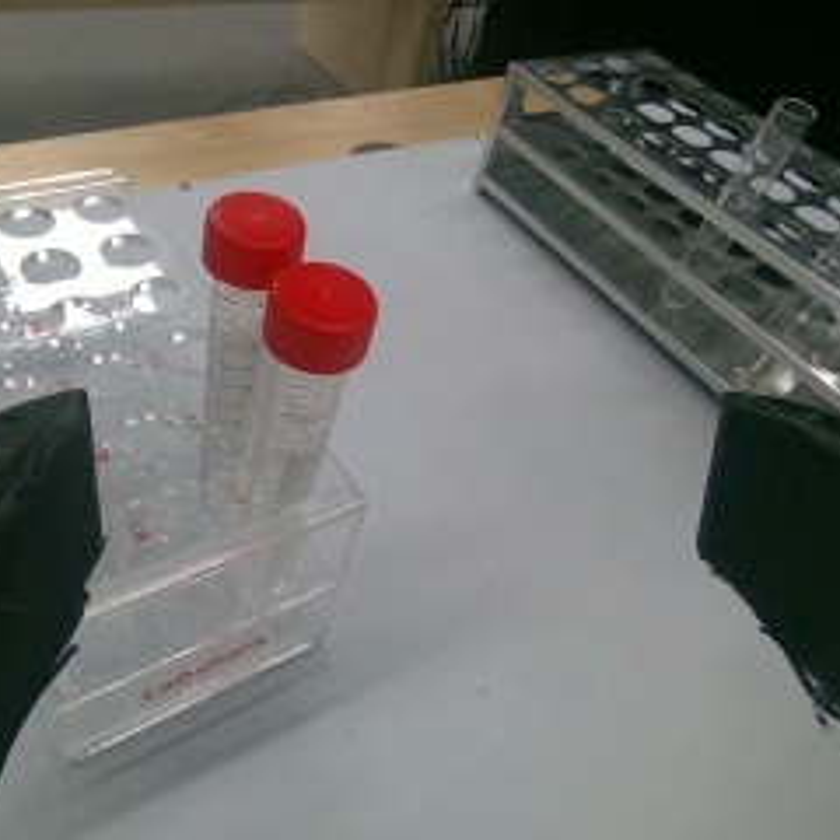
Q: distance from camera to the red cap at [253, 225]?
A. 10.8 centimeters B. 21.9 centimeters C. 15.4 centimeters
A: C
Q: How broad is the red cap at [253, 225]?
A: 2.0 centimeters.
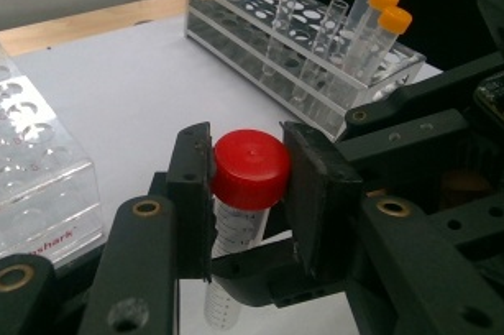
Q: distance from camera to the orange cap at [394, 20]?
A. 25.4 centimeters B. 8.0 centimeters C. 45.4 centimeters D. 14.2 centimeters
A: A
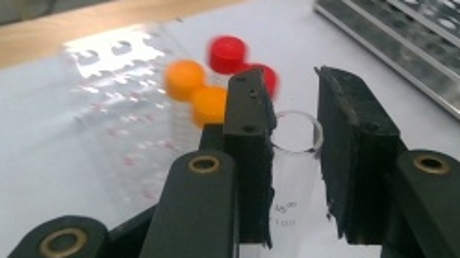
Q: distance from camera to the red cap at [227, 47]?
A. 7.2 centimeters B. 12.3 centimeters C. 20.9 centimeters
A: C
